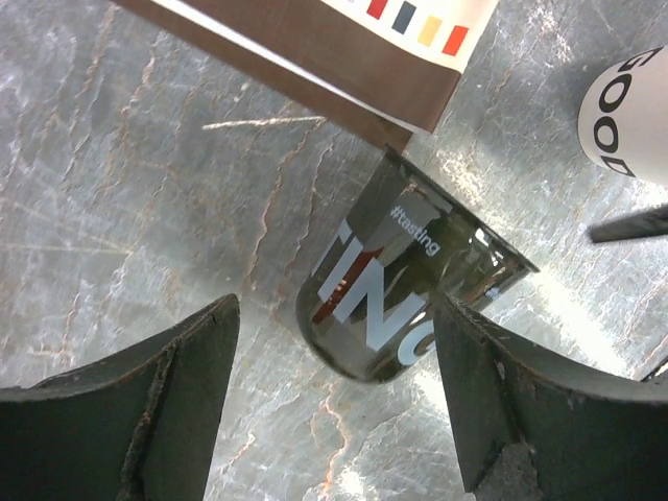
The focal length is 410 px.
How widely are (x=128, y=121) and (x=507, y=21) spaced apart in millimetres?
196

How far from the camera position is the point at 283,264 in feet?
0.743

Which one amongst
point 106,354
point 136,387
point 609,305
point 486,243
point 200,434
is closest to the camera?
point 136,387

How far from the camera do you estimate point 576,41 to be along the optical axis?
0.219 m

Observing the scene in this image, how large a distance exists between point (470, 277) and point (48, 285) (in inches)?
8.10

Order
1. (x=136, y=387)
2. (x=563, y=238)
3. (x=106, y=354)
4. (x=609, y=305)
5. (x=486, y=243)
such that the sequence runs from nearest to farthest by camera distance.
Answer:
(x=136, y=387), (x=486, y=243), (x=106, y=354), (x=563, y=238), (x=609, y=305)

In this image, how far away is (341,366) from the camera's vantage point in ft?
0.596

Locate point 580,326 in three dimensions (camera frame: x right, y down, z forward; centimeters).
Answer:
(16.4, 5.1, 27.7)

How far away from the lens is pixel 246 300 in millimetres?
229

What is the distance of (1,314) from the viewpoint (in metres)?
0.208

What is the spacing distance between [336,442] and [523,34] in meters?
0.265

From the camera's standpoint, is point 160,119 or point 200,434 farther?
point 160,119

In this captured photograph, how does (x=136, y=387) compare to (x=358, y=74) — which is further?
(x=358, y=74)

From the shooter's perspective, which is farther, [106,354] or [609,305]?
[609,305]

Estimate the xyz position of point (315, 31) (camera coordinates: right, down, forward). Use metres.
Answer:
(-0.012, -0.105, 0.194)

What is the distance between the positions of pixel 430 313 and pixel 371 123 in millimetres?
105

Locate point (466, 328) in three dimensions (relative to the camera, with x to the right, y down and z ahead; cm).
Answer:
(3.5, 2.1, 11.2)

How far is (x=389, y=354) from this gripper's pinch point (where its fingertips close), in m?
0.043

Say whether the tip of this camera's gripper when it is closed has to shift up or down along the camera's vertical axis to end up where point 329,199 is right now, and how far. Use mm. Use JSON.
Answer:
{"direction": "up", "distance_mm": 47}

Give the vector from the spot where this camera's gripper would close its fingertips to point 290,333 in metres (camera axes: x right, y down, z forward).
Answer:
(-0.027, 0.029, 0.091)

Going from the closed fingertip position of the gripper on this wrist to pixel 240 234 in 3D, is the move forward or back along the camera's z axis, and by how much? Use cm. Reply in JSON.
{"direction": "forward", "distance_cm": 6.8}

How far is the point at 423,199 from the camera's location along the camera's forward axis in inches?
6.09

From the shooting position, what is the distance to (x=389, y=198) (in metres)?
0.164

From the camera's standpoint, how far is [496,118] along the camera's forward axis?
0.733ft

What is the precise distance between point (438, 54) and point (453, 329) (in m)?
0.143

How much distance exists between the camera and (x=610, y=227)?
10.8 cm

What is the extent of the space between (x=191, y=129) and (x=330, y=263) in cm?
9.5
